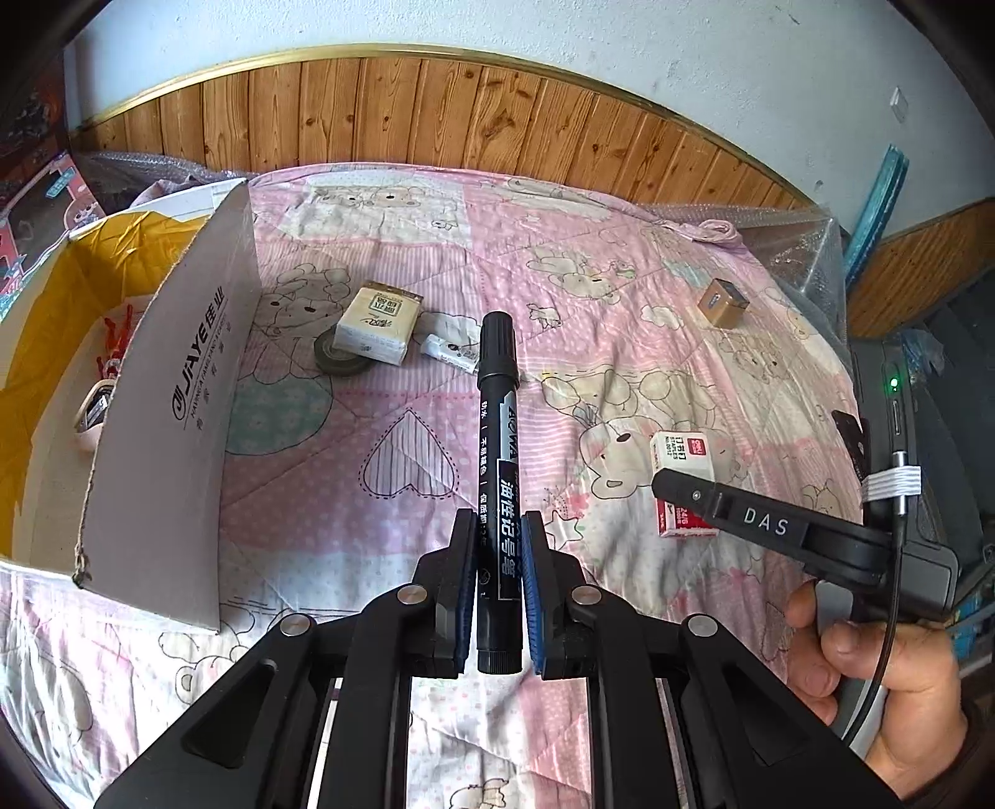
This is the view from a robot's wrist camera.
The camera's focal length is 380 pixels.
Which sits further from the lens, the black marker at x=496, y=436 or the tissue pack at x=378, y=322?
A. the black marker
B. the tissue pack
B
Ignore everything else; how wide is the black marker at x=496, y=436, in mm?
13 mm
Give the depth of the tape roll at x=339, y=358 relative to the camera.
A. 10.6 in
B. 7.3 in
A
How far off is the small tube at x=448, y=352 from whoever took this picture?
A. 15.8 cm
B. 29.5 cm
B
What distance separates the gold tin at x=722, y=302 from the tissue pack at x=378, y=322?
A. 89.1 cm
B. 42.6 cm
B
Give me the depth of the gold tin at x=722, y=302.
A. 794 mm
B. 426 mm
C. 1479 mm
B
